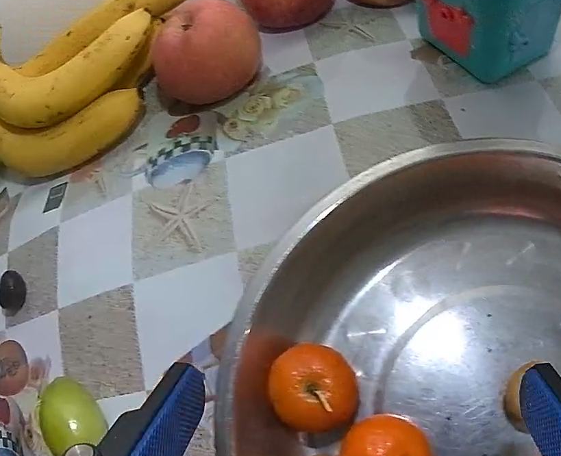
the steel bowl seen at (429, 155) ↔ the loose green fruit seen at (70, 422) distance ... 21.3 cm
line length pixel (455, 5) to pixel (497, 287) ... 15.0 cm
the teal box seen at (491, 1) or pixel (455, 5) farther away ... pixel (455, 5)
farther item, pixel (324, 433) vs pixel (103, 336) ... pixel (103, 336)
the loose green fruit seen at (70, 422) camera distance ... 17.5 cm
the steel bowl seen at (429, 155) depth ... 17.1 cm
